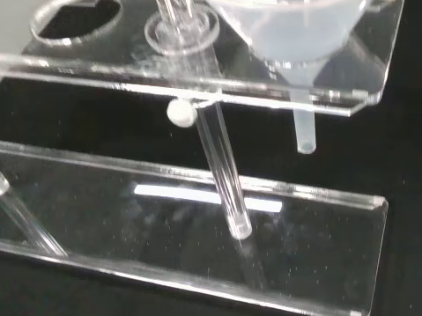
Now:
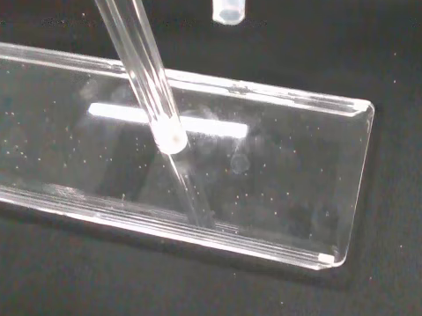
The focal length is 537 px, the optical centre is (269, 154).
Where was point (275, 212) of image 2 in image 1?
[317, 281]
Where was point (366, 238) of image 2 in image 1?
[385, 300]
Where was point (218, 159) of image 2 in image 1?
[274, 242]
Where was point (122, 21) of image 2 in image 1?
[217, 154]
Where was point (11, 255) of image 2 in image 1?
[129, 314]
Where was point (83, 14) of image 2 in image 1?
[171, 135]
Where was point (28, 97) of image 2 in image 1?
[135, 198]
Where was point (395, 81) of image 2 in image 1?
[404, 182]
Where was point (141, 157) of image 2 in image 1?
[218, 241]
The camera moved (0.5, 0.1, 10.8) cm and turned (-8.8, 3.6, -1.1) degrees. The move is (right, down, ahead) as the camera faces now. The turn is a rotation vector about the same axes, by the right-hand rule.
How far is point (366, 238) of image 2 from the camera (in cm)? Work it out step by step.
Match in image 1: (385, 300)
Lens distortion: small
Without the rotation = (385, 300) rotated by (8.8, -3.6, 1.1) degrees = (345, 215)
Parallax in y = 215 - 238 = -23 px
Pixels from centre = 215 - 154 = 61 px
Depth = (focal length * move down - pixels from centre * move ahead) / parallax = (537 * 0.1 - 61 * 10.8) / (-23) = (53.7 - 658.8) / (-23) = -605.1 / (-23) = 26.3 cm
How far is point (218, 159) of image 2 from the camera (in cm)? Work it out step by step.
Match in image 1: (274, 242)
Lens distortion: small
Without the rotation = (274, 242) rotated by (8.8, -3.6, 1.1) degrees = (239, 159)
Parallax in x = 239 - 218 = 21 px
Pixels from centre = 239 - 269 = -30 px
Depth = (focal length * move right - pixels from centre * move ahead) / parallax = (537 * 0.5 - (-30) * 10.8) / 21 = (268.5 - (-324)) / 21 = 592.5 / 21 = 28.2 cm
